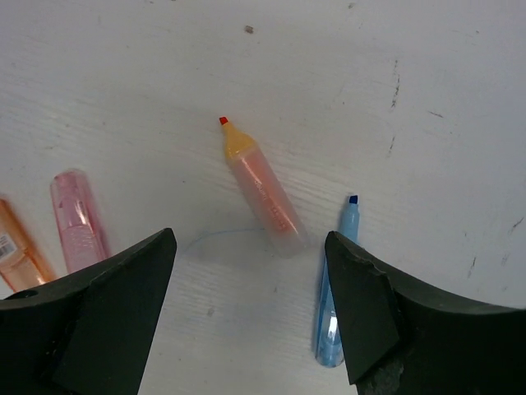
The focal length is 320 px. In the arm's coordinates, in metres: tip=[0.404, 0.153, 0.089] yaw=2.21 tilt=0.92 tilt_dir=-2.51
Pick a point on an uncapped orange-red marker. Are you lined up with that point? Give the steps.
Uncapped orange-red marker: pixel (263, 193)
Going straight down, the gripper lands at: (252, 229)
Gap right in the image ≈ 0.008 m
Gap up in the image ≈ 0.024 m
Image right, in the arm's axes = (cos(yaw), sin(yaw)) = (cos(2.21), sin(2.21)) = (-0.597, 0.803)
Image up, in the arm's axes = (-sin(yaw), cos(yaw)) = (-0.803, -0.597)
Move = gap right × image right + gap up × image up = 0.008 × (-0.597, 0.803) + 0.024 × (-0.803, -0.597) = (-0.024, -0.008) m
Target = tip + move = (0.404, 0.153) + (-0.024, -0.008) = (0.380, 0.145) m
Distance to move = √((-0.024)² + (-0.008)²) = 0.025 m
Lined up (within 0.02 m)? 0.025 ≥ 0.02, so no
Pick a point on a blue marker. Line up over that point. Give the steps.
Blue marker: pixel (329, 333)
Going straight down, the gripper lands at: (252, 229)
Gap right in the image ≈ 0.053 m
Gap up in the image ≈ -0.069 m
Image right, in the arm's axes = (cos(yaw), sin(yaw)) = (cos(2.21), sin(2.21)) = (-0.597, 0.803)
Image up, in the arm's axes = (-sin(yaw), cos(yaw)) = (-0.803, -0.597)
Move = gap right × image right + gap up × image up = 0.053 × (-0.597, 0.803) + (-0.069) × (-0.803, -0.597) = (0.024, 0.084) m
Target = tip + move = (0.404, 0.153) + (0.024, 0.084) = (0.428, 0.237) m
Distance to move = √(0.024² + 0.084²) = 0.087 m
Lined up to begin with (within 0.02 m)? 0.087 ≥ 0.02, so no
